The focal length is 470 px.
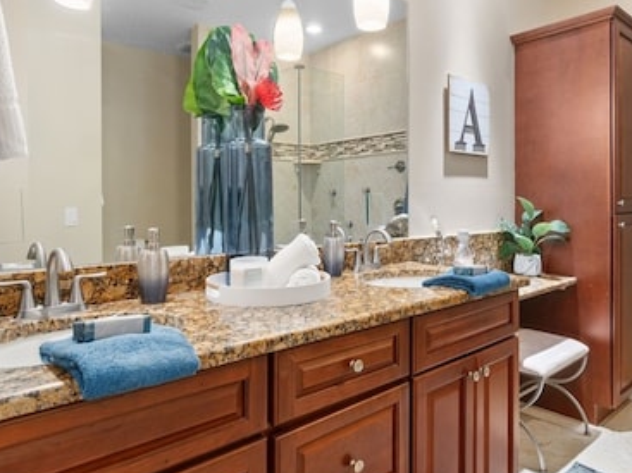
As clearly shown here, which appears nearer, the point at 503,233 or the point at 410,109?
the point at 410,109

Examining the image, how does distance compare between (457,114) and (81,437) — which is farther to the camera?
(457,114)

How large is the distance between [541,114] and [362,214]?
4.45 feet

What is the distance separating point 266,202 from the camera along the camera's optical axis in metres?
1.64

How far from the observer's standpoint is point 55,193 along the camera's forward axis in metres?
1.32

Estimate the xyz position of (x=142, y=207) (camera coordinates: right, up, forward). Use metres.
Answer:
(-0.51, 0.10, 1.46)

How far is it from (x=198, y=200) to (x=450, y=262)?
1304 mm

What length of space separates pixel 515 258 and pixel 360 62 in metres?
1.40

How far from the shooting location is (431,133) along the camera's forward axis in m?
2.21

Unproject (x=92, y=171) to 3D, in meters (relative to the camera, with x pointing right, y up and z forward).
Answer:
(-0.62, 0.19, 1.37)

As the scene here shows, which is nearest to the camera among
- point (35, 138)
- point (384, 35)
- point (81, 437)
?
point (81, 437)

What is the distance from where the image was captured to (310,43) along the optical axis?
179 centimetres

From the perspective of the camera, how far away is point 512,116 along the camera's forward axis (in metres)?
2.67

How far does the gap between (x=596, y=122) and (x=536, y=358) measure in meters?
1.26

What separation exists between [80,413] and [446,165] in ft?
6.34

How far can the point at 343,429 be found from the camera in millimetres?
1163

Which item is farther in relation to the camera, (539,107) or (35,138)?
(539,107)

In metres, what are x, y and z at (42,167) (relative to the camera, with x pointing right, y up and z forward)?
(-0.71, 0.19, 1.29)

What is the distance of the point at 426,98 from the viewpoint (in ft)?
7.12

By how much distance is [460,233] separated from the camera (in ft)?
7.19

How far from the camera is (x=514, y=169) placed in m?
2.71

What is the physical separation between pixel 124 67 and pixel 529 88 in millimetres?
2195

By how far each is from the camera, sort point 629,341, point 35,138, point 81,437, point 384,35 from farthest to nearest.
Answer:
point 629,341 → point 384,35 → point 35,138 → point 81,437
